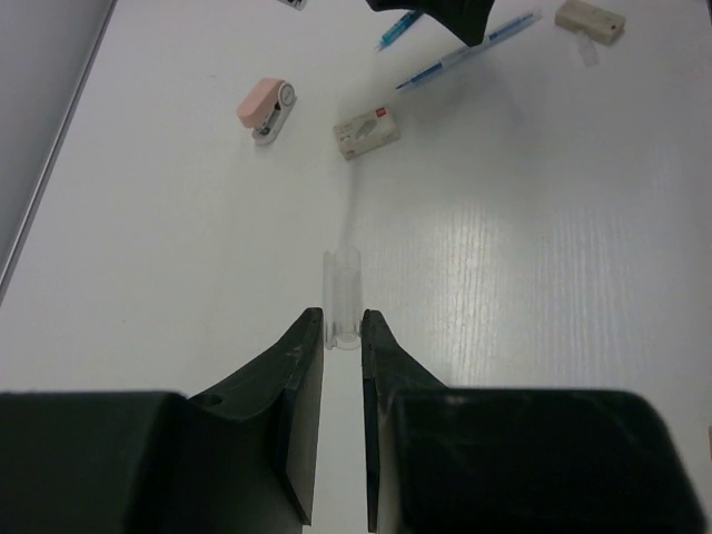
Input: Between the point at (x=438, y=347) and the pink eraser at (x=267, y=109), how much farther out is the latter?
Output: 10.2 cm
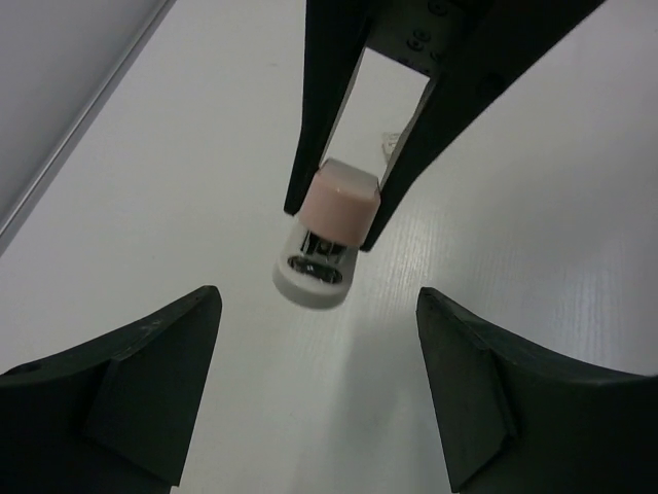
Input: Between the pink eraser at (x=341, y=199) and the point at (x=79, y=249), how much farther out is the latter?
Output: 31.7 cm
